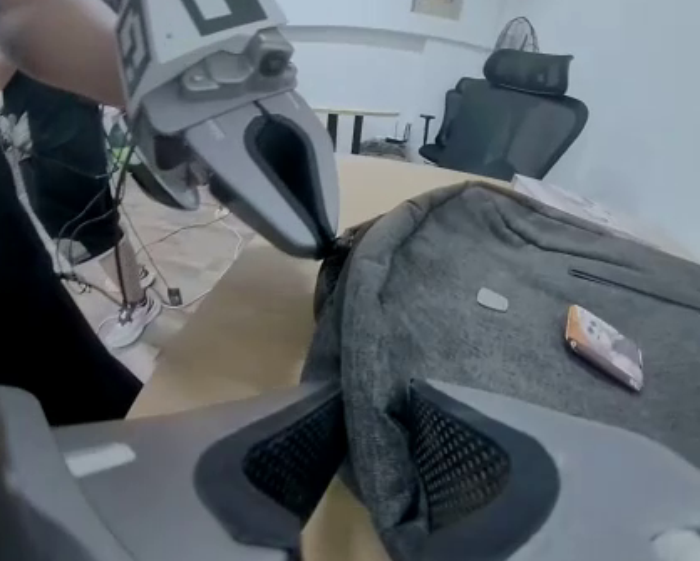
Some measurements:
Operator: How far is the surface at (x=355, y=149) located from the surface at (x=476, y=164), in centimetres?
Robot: 140.2 centimetres
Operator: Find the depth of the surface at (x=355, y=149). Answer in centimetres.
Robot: 196.6 centimetres
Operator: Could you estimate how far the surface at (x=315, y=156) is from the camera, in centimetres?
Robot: 16.1 centimetres
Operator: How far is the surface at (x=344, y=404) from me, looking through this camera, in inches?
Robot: 3.9 inches
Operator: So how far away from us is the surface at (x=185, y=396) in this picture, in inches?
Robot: 5.1 inches
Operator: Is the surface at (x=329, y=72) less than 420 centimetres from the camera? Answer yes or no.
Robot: Yes
